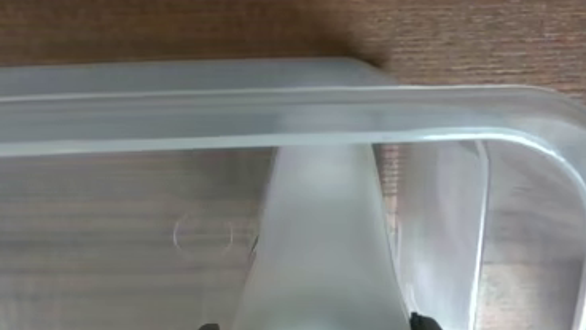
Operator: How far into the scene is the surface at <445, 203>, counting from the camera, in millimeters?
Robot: 166 millimeters
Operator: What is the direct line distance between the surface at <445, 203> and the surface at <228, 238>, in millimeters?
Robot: 74 millimeters
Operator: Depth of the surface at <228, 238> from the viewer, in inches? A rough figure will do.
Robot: 7 inches
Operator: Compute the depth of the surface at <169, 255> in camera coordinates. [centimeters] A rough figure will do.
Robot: 18 centimeters
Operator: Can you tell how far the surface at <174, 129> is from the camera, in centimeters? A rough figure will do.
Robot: 7 centimeters
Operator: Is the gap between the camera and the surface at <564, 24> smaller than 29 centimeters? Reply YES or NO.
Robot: YES
